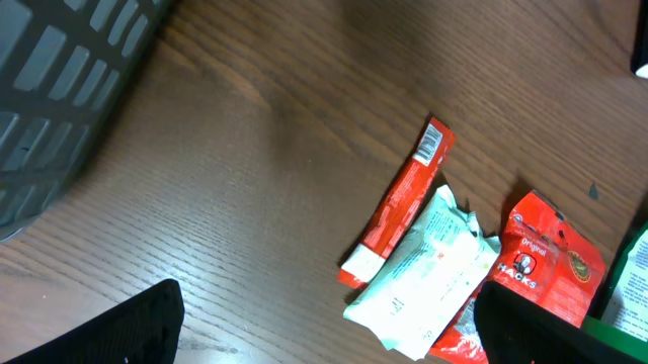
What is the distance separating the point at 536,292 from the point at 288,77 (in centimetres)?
26.8

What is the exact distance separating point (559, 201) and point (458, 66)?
6.41 inches

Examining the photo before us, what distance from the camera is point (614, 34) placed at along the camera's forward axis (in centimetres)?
31.5

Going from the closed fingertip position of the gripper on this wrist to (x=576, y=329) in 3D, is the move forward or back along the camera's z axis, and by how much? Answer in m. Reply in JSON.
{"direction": "back", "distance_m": 0.031}

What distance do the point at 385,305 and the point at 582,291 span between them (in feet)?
0.572

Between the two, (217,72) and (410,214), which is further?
(410,214)

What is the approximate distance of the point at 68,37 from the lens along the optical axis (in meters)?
0.130

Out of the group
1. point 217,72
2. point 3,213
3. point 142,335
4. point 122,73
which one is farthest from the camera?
point 217,72

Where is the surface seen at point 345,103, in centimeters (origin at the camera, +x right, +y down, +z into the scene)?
(1.6, -6.4, 26.7)

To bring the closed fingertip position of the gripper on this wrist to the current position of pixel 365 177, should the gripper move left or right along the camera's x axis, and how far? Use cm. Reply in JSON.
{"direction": "right", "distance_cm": 3.3}

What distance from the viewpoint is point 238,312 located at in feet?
0.844

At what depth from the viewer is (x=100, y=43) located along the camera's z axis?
0.155 metres

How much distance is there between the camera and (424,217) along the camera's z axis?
10.51 inches

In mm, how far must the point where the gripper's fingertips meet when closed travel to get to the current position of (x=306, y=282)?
178

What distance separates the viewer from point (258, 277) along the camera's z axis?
0.850ft

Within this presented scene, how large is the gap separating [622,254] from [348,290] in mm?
283

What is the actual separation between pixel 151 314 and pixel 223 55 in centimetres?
21.4

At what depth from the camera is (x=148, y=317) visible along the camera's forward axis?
7.9 centimetres

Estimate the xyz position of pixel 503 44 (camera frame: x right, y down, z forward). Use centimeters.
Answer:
(15.9, -12.4, 29.3)

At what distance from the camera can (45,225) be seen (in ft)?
0.752

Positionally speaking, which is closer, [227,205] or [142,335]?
[142,335]

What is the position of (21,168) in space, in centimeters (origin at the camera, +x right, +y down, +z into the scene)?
(-13.7, -0.6, 14.6)

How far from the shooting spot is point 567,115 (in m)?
0.308

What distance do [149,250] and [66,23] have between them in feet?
0.542

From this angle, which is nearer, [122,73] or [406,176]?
[122,73]

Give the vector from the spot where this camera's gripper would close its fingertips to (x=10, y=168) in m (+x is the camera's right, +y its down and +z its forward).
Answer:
(-0.134, -0.040, 0.044)

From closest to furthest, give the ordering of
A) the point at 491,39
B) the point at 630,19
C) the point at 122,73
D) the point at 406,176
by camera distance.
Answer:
the point at 122,73, the point at 406,176, the point at 491,39, the point at 630,19
